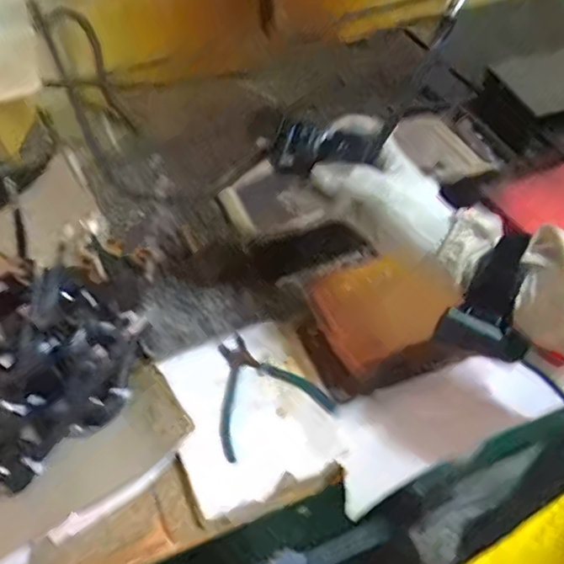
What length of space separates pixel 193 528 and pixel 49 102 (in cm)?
81.0

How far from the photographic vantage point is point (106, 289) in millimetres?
687

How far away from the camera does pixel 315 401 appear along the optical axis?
61.4cm

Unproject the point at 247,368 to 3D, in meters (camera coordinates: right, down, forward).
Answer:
(-0.041, 0.100, 0.646)

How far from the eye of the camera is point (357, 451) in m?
0.57

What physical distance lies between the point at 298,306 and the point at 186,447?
0.21m

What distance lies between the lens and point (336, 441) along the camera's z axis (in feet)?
1.90

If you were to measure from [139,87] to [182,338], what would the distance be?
0.57 metres

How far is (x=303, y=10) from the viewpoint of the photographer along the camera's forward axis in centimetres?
141.3

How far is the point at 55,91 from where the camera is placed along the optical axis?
1010 mm

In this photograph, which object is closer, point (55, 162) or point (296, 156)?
point (296, 156)

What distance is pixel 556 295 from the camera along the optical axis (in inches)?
15.85

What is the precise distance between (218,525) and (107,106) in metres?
0.75

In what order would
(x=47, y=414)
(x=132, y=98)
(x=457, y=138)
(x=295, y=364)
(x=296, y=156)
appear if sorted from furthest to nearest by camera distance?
(x=132, y=98), (x=457, y=138), (x=295, y=364), (x=47, y=414), (x=296, y=156)

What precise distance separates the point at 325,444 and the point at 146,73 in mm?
752

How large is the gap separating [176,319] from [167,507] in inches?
8.65

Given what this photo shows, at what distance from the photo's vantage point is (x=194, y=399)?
611mm

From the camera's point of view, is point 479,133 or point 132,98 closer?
point 479,133

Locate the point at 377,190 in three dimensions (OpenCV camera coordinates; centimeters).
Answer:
(7.7, -7.4, 45.1)

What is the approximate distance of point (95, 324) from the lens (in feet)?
2.00

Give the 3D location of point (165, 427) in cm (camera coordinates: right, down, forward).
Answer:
(-12.7, 15.8, 60.8)

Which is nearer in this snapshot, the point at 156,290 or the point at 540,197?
the point at 540,197

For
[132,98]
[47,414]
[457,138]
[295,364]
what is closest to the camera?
[47,414]
